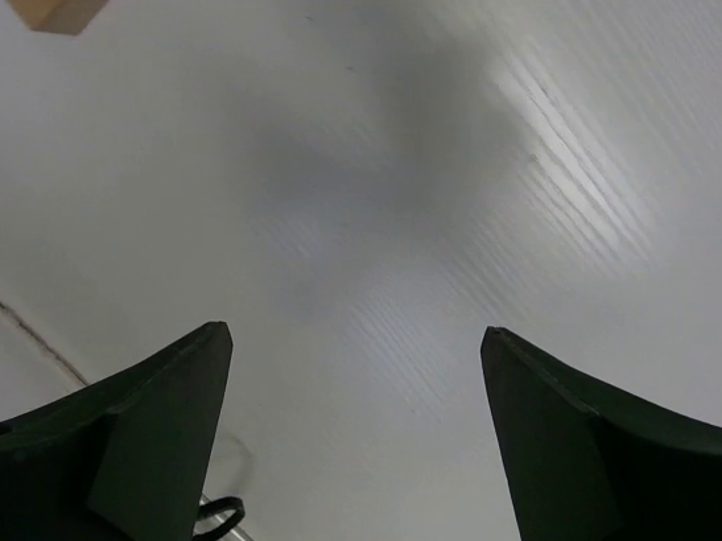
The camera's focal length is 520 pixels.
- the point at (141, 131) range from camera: 260 millimetres
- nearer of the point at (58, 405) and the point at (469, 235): the point at (58, 405)
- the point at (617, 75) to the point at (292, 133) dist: 146 millimetres
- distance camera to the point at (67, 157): 272 millimetres
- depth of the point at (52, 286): 302 millimetres
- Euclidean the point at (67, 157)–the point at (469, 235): 213 millimetres
